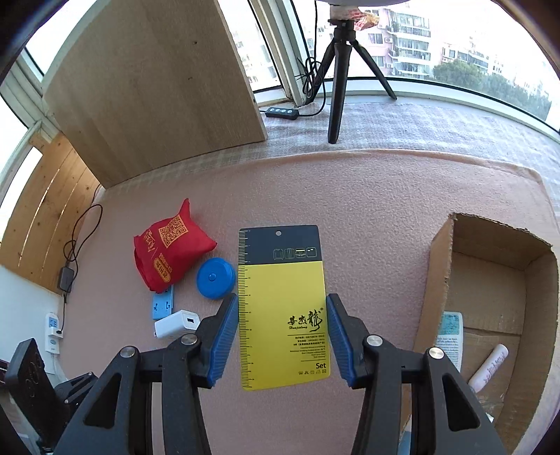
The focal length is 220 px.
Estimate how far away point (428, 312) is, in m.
0.15
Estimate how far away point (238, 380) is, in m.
0.20
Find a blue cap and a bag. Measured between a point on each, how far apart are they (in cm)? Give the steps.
Blue cap: at (216, 274), depth ≈ 24.2 cm
Bag: at (168, 248), depth ≈ 24.0 cm
Difference in the image plane ≈ 7.0 cm
Depth difference = 24.2 − 24.0 = 0.2 cm
Distance = √(difference in the image plane² + depth difference²) = √(7.0² + 0.2²) = 7.0 cm
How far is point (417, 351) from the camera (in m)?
0.15
